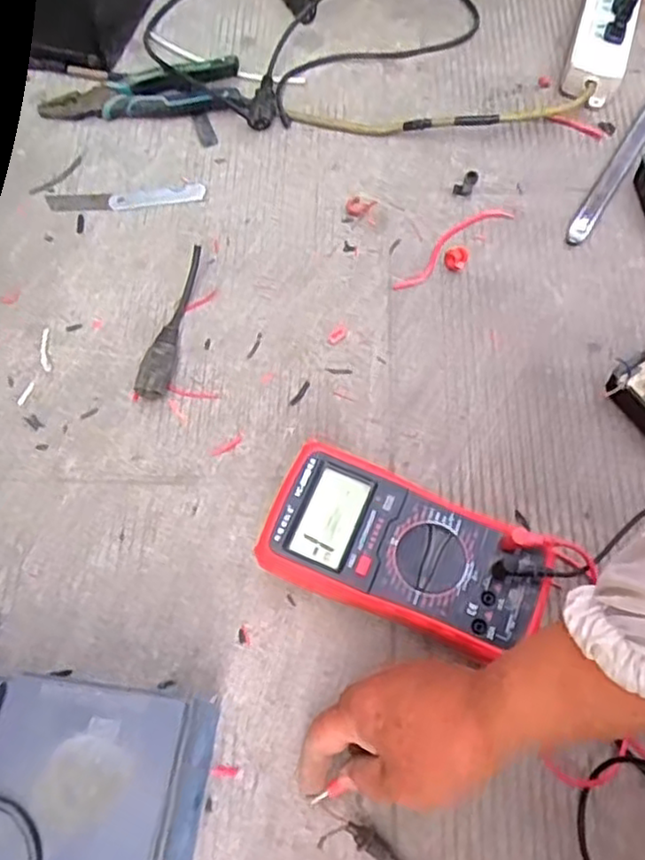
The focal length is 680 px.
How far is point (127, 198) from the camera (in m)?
0.63
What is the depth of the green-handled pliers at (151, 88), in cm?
66.6
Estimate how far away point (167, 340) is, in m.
0.56
